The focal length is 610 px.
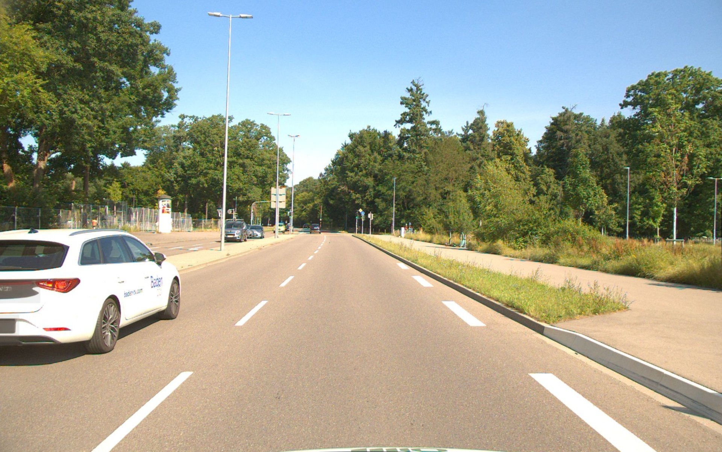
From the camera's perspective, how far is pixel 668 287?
15.5 metres

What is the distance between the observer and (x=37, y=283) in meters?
5.86

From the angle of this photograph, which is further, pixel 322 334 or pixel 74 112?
pixel 74 112

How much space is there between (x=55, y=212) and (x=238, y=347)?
45757 mm

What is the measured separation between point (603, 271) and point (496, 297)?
36.6 ft

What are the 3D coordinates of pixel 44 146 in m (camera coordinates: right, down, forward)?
(-26.94, -6.01, 50.70)

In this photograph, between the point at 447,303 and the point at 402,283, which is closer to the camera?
the point at 447,303

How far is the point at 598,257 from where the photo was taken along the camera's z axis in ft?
72.8

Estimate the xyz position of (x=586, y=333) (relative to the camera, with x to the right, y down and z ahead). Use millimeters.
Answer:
(2776, 1344, 7686)

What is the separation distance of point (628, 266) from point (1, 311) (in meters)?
19.0

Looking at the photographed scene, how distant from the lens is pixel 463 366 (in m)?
6.72

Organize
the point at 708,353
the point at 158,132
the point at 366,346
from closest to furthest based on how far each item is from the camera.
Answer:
the point at 708,353, the point at 366,346, the point at 158,132

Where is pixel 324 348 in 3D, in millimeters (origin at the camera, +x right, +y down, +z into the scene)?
(-524, 1501, 7557)

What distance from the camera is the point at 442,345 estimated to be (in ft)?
25.6

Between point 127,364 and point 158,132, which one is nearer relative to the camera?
point 127,364

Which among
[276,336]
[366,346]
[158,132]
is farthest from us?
[158,132]

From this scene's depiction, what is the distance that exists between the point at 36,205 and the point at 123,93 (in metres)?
12.4

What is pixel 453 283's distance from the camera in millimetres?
15153

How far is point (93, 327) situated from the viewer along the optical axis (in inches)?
269

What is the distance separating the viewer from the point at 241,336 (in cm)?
832

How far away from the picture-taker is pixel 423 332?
8.71 meters

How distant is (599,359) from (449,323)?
115 inches

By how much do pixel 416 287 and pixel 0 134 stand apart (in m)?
27.1
